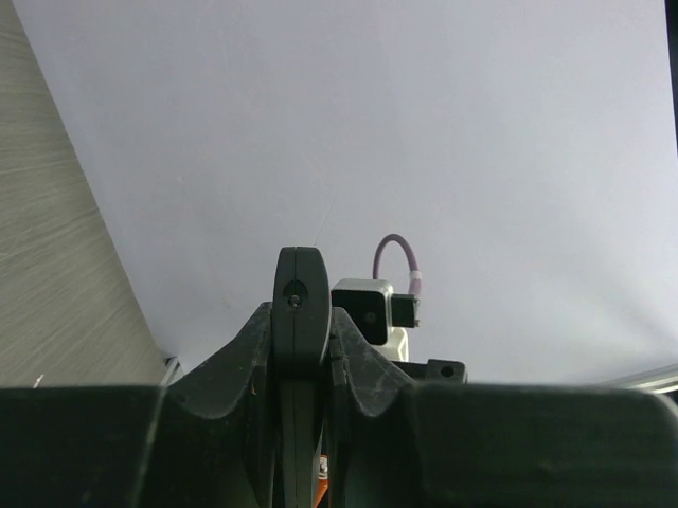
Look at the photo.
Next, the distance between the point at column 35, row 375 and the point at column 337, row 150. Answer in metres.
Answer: 0.517 metres
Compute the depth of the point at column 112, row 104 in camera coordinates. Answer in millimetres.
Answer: 683 millimetres
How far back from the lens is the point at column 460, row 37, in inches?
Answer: 28.0 inches
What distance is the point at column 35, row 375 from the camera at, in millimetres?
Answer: 469 millimetres
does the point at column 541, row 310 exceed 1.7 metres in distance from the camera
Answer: No
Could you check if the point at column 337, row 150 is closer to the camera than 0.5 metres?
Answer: No
